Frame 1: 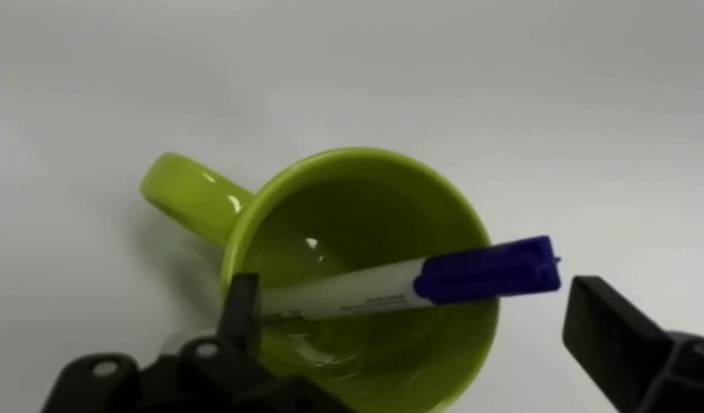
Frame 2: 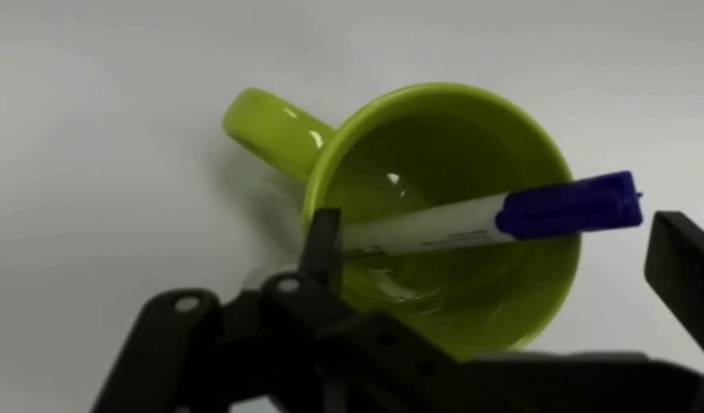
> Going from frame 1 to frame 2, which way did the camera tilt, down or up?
down
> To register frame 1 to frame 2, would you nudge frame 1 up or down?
up
